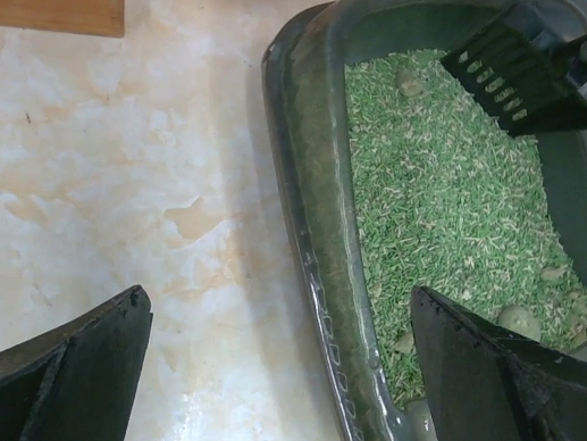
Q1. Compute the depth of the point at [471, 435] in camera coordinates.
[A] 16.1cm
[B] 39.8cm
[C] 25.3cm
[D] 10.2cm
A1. [D]

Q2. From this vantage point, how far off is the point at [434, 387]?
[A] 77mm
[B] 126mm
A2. [B]

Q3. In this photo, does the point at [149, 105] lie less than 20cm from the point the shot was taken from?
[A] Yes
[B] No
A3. [B]

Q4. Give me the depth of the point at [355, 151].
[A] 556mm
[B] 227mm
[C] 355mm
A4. [C]

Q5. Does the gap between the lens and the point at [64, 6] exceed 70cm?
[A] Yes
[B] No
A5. [B]

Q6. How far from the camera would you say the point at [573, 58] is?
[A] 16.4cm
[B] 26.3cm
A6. [B]

